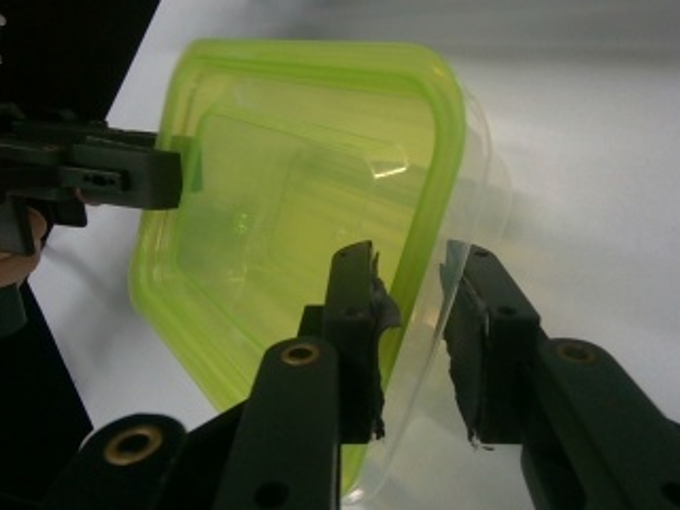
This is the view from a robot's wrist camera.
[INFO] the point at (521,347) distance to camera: 0.071m
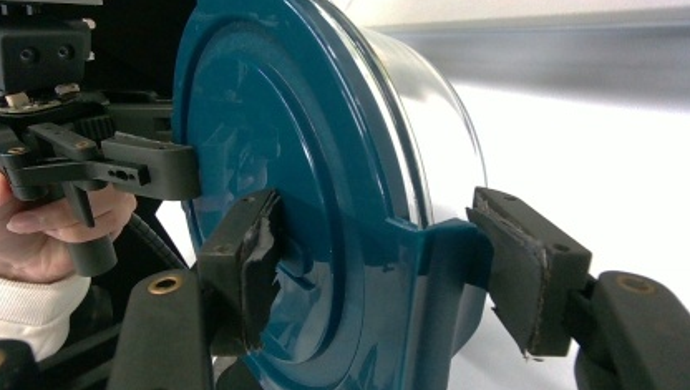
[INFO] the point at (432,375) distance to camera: 0.077m
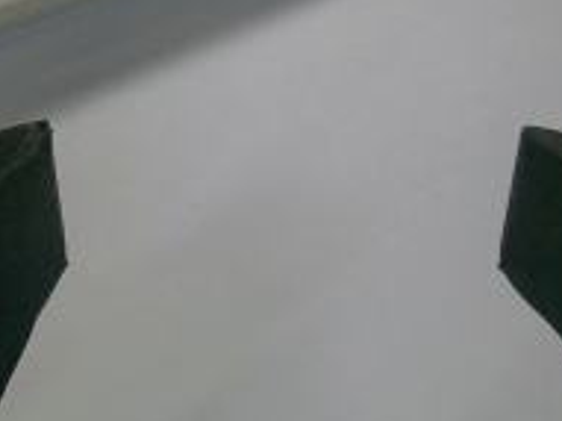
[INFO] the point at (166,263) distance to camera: 0.208m
